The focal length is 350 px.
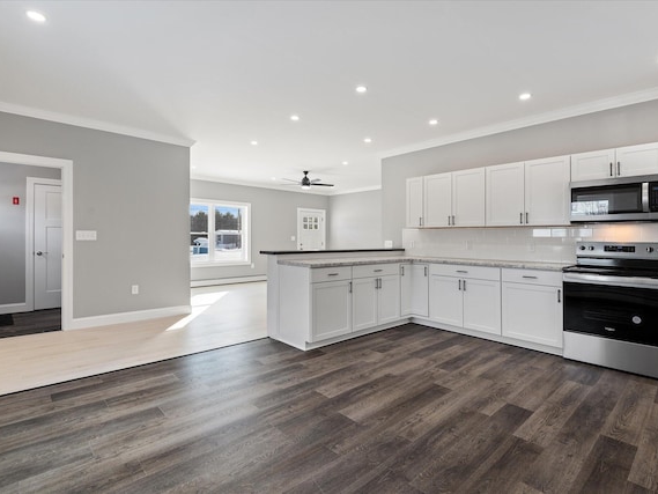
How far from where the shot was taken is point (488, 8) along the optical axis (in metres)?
2.28

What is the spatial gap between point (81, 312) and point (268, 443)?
153 inches

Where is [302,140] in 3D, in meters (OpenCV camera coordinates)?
(-0.40, -1.62, 5.41)

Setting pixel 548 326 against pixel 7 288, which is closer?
pixel 548 326

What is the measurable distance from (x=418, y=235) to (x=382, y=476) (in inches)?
158

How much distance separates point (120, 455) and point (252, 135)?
425 cm

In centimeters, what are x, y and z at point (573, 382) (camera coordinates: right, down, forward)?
(201, 111, 285)

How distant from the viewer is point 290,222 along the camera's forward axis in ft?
34.1

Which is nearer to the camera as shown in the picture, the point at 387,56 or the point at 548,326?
the point at 387,56

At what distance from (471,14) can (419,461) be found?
2773 millimetres

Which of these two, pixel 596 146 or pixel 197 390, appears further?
pixel 596 146

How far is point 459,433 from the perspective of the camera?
7.01ft

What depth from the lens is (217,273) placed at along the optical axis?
900 centimetres

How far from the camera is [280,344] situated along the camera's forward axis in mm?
3951

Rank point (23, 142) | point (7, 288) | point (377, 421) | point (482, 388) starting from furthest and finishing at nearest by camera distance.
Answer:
point (7, 288)
point (23, 142)
point (482, 388)
point (377, 421)

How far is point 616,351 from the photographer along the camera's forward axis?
10.0ft

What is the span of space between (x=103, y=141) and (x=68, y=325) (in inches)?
95.6

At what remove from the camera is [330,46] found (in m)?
2.78

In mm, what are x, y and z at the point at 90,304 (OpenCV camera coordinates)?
(-3110, 756, 4747)

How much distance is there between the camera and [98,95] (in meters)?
3.82

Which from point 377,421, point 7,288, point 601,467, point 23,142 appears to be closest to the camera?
point 601,467

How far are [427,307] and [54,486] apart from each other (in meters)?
3.84

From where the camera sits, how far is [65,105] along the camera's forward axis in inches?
164
